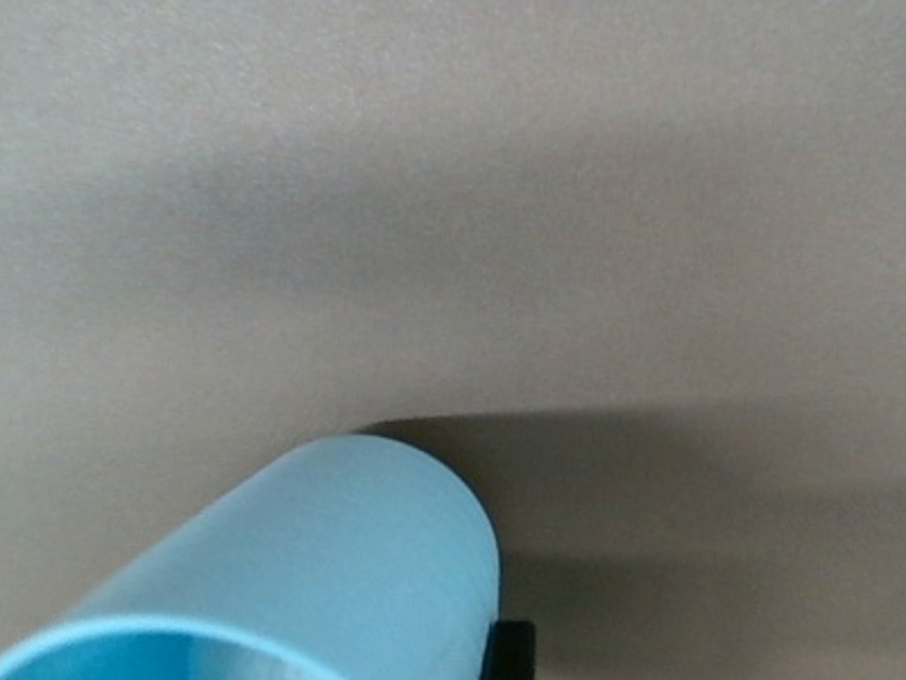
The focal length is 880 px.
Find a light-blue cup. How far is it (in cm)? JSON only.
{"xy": [343, 570], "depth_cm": 13.1}
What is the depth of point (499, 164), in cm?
17.7
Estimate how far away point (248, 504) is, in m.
0.146
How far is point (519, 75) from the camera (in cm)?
17.1
